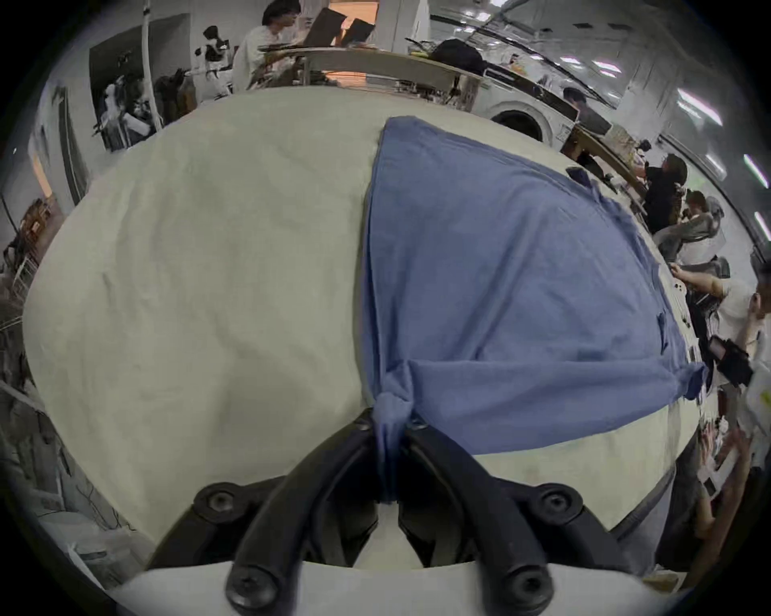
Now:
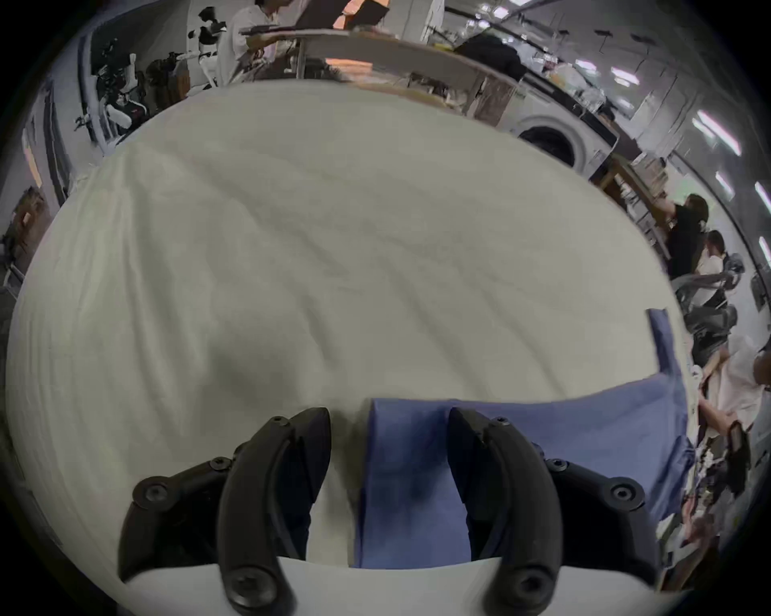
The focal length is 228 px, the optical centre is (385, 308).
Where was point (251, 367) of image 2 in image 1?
[325, 147]
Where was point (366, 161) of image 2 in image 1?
[367, 117]
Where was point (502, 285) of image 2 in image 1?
[427, 145]
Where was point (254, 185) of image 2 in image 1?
[317, 121]
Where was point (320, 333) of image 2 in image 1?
[351, 143]
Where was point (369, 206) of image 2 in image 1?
[368, 126]
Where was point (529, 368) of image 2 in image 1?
[441, 161]
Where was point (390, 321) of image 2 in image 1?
[376, 143]
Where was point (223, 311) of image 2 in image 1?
[312, 140]
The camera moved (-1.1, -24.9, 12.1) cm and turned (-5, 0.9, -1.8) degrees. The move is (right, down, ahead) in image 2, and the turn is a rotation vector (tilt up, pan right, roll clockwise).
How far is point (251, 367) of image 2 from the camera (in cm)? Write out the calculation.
Same point in image 1: (325, 147)
Lens distortion: too large to triangulate
Depth by eye ≈ 9.0 cm
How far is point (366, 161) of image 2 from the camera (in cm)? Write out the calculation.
Same point in image 1: (367, 117)
Lens distortion: too large to triangulate
Depth by eye ≈ 16.6 cm
